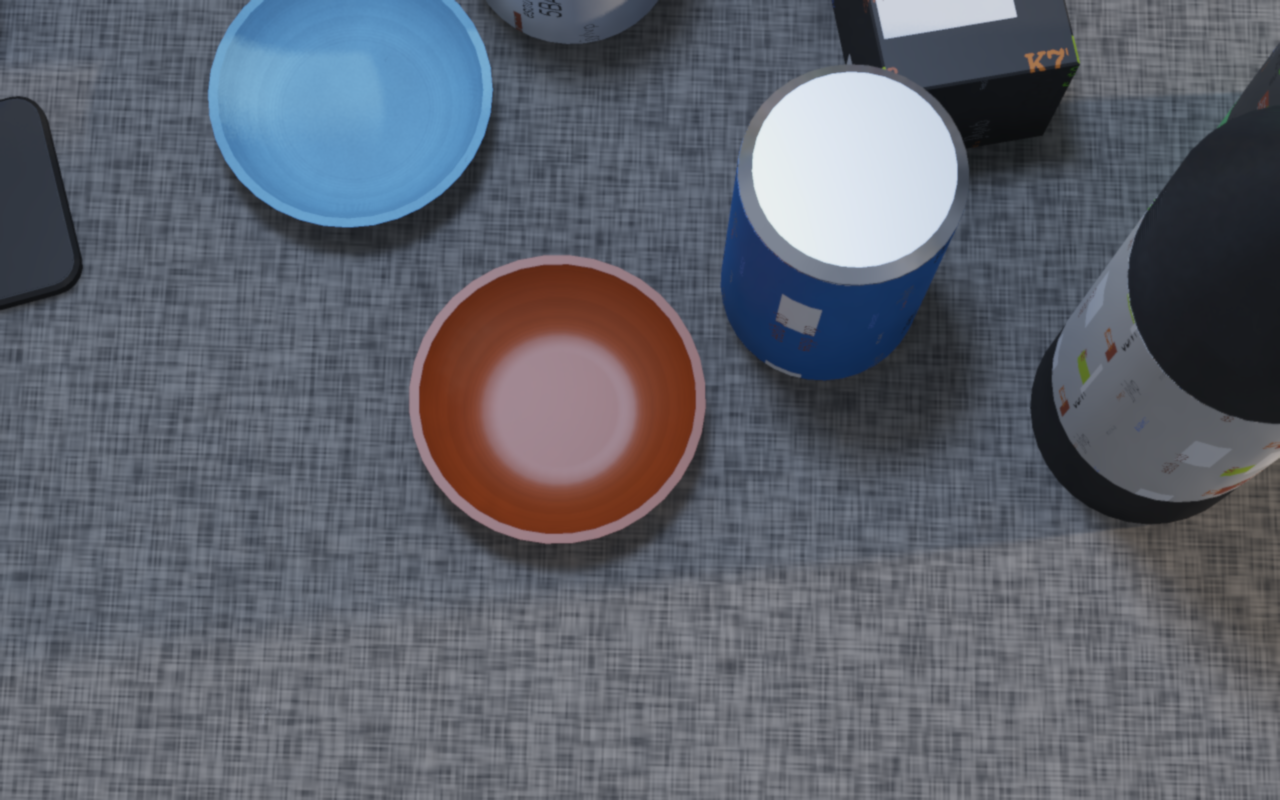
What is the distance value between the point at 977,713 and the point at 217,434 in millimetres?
263

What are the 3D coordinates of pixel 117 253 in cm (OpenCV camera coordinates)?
(-17.5, -4.9, 77.2)

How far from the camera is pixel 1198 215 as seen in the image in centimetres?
56.7

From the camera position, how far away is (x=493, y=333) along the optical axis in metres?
0.759

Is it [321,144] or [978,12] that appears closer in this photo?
[978,12]

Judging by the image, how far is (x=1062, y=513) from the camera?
2.475 feet

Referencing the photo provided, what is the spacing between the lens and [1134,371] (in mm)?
630

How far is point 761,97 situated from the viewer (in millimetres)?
786

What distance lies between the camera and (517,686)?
740 mm

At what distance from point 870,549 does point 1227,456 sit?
14.0cm

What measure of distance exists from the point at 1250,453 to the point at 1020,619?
125 mm

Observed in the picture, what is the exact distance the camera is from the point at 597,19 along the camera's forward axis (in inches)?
30.17

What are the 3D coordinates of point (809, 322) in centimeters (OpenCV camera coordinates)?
(5.1, -2.3, 69.3)

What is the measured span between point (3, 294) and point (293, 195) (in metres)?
0.101

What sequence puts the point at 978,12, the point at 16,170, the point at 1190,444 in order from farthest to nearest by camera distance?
the point at 16,170, the point at 978,12, the point at 1190,444

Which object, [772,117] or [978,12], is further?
[978,12]

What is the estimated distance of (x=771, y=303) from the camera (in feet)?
2.279

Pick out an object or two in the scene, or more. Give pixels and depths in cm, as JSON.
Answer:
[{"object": "can", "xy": [839, 219], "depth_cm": 64.9}]
